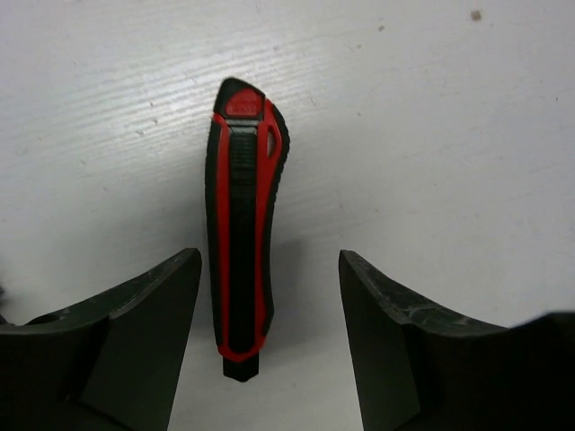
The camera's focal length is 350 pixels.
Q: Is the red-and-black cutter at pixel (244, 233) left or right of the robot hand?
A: left
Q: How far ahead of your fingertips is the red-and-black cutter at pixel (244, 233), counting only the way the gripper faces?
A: approx. 24 millimeters
